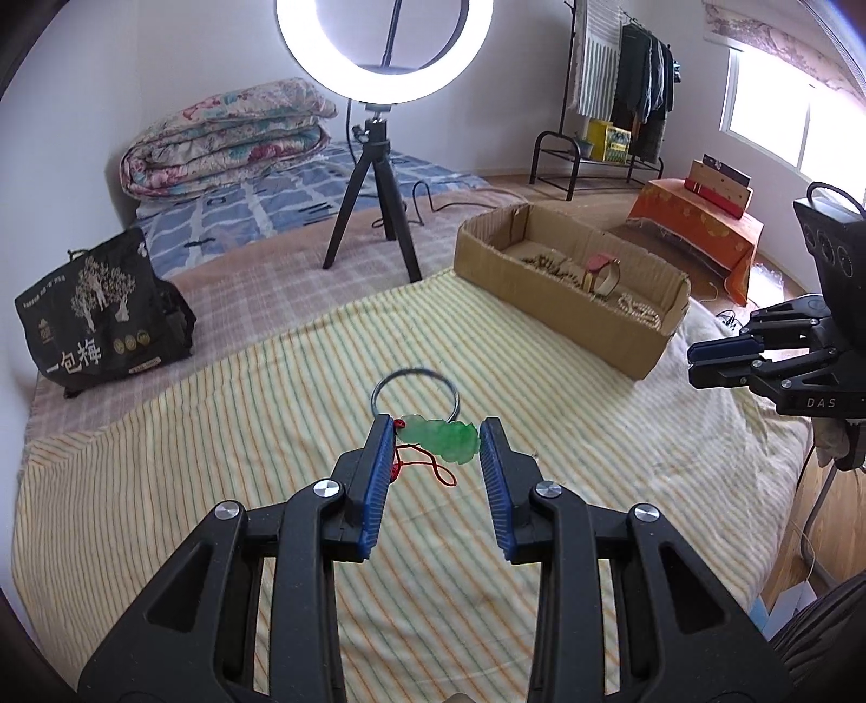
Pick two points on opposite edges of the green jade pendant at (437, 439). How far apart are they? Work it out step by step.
Physical span ≈ 1.4 cm
Endpoints: (435, 455), (441, 419)
Span in the image = sqrt((441 - 435)^2 + (455 - 419)^2) = 36 px
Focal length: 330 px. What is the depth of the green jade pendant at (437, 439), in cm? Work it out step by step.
Depth = focal length * physical span / span in the image = 330 * 1.4 / 36 = 12.8 cm
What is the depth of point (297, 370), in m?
0.280
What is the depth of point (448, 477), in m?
0.215
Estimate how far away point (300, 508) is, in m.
0.069
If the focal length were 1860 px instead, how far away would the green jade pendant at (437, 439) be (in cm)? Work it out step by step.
Depth = focal length * physical span / span in the image = 1860 * 1.4 / 36 = 72.3 cm
